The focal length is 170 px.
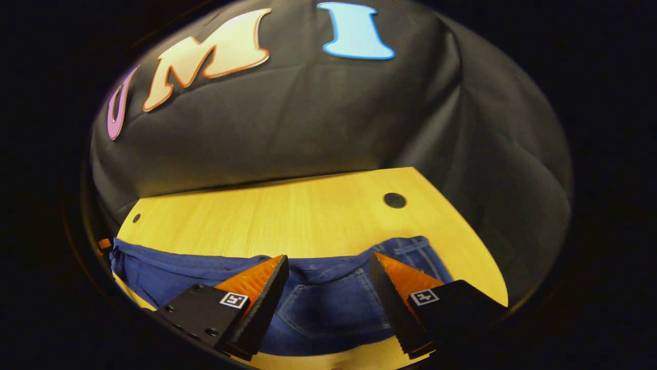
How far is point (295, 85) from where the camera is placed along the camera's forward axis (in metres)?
0.259

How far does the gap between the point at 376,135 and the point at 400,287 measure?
0.377 metres

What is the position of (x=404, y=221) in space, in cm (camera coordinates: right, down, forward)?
(14.7, 7.0, 29.0)

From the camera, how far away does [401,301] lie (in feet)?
0.215

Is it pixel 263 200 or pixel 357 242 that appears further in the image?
pixel 263 200

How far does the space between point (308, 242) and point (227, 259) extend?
145 mm

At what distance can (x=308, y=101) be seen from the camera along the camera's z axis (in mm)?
289

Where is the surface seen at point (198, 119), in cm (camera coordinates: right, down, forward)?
(-28.6, -17.4, 24.5)

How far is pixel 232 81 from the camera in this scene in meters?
0.216

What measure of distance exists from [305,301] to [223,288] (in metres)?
0.132

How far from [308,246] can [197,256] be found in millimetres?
215

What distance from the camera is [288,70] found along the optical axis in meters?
0.234

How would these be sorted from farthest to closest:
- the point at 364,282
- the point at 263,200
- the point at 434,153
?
the point at 434,153 > the point at 263,200 > the point at 364,282

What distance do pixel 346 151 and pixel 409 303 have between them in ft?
1.216

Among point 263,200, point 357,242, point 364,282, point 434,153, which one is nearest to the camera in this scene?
point 364,282

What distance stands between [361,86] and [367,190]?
0.271m

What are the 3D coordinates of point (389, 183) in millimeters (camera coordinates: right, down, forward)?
(156, -18, 398)

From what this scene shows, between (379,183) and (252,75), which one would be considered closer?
(252,75)

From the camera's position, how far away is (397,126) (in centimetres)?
37.0

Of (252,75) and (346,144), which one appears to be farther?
(346,144)

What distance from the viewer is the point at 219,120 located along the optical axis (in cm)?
26.4

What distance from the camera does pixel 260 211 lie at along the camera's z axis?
31.8 cm

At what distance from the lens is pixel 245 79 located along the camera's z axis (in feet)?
0.730
